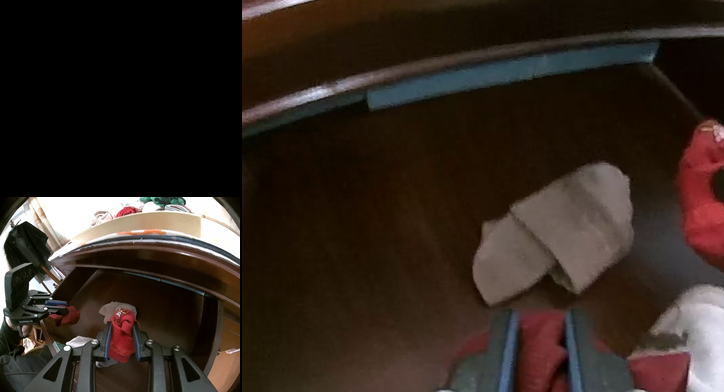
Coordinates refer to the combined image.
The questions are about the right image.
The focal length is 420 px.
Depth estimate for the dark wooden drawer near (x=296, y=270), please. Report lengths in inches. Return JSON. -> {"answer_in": 7.7}
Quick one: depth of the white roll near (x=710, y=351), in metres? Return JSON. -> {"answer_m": 0.132}
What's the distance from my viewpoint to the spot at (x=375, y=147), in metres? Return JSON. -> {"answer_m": 0.242}
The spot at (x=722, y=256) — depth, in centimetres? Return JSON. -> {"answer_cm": 15.8}
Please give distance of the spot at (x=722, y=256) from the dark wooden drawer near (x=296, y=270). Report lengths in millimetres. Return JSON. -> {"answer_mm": 205}
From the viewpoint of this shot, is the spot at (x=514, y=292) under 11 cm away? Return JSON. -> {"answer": false}
